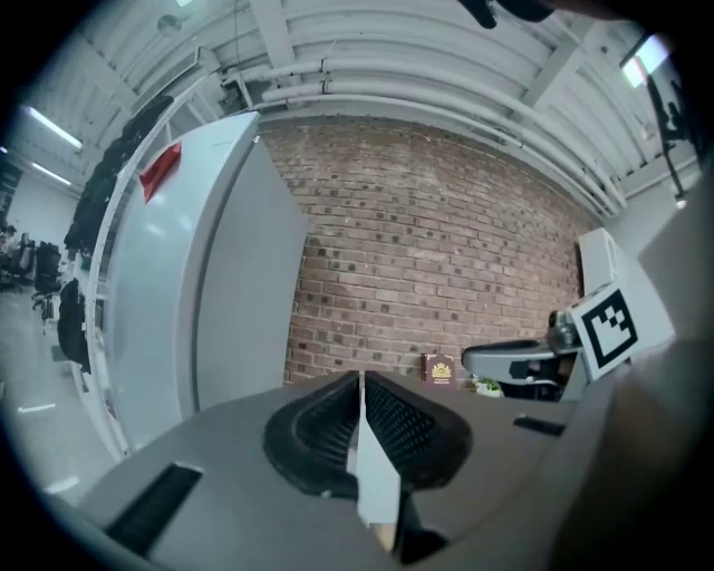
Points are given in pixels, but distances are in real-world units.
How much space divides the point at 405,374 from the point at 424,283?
451 mm

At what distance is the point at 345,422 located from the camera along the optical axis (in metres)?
0.09

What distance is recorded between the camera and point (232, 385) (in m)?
0.34

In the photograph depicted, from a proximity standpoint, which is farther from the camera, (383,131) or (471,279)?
(383,131)

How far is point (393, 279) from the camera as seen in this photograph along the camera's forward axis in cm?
80.0

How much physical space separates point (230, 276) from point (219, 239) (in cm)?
8.9

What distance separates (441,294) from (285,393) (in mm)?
842

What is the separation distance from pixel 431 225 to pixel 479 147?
0.93m

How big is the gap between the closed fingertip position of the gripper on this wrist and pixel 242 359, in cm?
45.8

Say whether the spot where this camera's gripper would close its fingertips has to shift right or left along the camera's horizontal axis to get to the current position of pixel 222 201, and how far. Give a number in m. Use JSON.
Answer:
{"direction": "left", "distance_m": 0.282}

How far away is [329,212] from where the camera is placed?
2.780ft

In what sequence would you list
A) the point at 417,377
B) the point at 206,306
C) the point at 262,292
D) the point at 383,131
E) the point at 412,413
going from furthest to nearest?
the point at 383,131
the point at 417,377
the point at 262,292
the point at 206,306
the point at 412,413

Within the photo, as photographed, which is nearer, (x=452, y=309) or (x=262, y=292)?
(x=262, y=292)

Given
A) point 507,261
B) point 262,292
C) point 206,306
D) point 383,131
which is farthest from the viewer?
point 383,131

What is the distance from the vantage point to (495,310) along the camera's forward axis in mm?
770

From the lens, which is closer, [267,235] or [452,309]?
[267,235]

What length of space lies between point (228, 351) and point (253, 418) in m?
0.41

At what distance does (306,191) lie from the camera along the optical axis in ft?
2.85

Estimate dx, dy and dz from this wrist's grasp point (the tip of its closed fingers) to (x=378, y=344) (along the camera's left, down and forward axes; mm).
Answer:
(-83, 222, 654)

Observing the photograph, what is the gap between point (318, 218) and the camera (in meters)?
0.84

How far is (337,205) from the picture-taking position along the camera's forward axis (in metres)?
0.85

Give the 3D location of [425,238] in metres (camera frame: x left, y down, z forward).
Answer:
(-0.344, -0.249, 0.822)

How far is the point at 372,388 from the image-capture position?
9.5 cm

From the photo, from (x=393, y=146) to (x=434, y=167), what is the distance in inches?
11.93

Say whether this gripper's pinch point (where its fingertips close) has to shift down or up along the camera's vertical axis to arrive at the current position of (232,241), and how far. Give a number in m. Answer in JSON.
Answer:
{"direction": "up", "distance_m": 0.153}

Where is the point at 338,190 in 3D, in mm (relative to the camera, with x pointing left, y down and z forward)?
(117, -538, 864)

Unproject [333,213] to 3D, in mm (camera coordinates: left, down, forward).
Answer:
(140, -385, 846)
